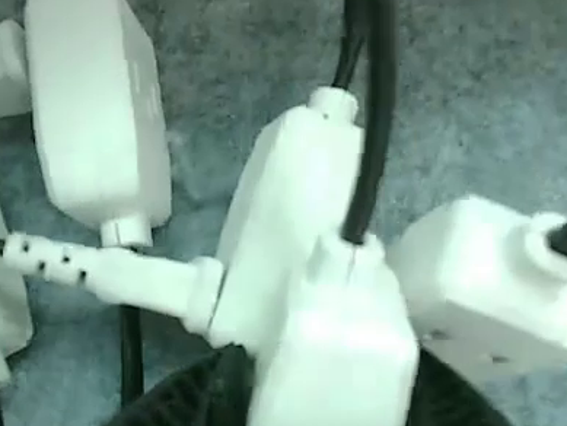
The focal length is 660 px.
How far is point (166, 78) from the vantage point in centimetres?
19.5

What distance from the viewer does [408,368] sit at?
0.102m

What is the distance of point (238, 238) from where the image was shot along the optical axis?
15.1 cm

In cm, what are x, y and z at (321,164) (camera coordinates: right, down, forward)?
(0.9, -1.1, 15.2)

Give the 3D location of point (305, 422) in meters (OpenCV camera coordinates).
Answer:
(0.003, 0.033, 0.102)

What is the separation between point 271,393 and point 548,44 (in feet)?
0.449

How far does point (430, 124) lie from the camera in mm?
183

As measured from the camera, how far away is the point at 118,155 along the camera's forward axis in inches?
6.17

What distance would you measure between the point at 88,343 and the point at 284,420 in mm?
96

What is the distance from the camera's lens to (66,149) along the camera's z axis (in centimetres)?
15.7

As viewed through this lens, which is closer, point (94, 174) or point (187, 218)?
point (94, 174)

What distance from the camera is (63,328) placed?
0.603ft

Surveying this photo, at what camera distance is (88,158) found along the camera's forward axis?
0.157 meters

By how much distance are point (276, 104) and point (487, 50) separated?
2.42 inches

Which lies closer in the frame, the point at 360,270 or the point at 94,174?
the point at 360,270

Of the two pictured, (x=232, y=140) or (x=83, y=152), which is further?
(x=232, y=140)
